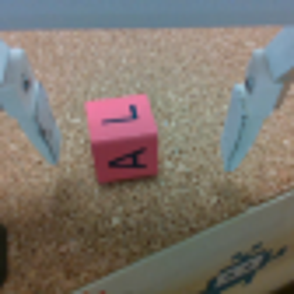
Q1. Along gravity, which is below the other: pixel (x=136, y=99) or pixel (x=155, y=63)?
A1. Pixel (x=155, y=63) is lower.

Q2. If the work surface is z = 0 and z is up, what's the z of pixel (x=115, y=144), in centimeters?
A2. It's 3.0 cm up.

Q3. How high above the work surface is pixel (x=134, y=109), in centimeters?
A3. It's 3.4 cm up.

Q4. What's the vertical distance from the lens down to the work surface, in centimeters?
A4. It's 16.9 cm up.

